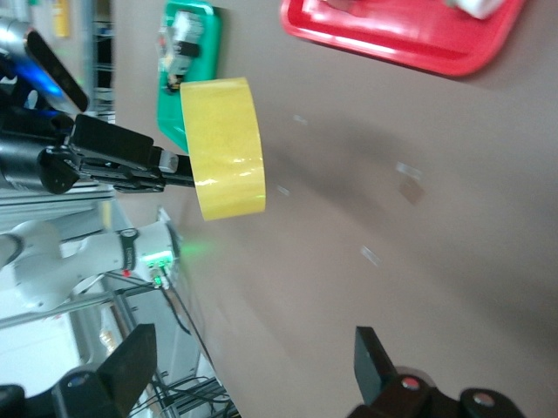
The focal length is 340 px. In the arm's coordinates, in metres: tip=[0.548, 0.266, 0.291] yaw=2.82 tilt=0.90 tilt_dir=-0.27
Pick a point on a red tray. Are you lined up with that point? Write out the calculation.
Red tray: at (427, 35)
Going straight down, the gripper lands at: (493, 237)
Gap right in the image ~ -0.080 m
Gap up in the image ~ 0.216 m
Image right, in the arm's axes = (cos(yaw), sin(yaw)) = (cos(2.82), sin(2.82)) = (-0.949, 0.316)
Image up, in the arm's axes = (-sin(yaw), cos(yaw)) = (-0.316, -0.949)
Move = gap right * image right + gap up * image up = -0.080 * (-0.949, 0.316) + 0.216 * (-0.316, -0.949) = (0.008, -0.230) m
Goal = tip + move = (0.548, 0.266) + (0.008, -0.230) = (0.556, 0.036) m
Length of the move = sqrt(0.008**2 + (-0.230)**2) = 0.230 m
Lined up (within 0.02 m)? 0.230 >= 0.02, so no
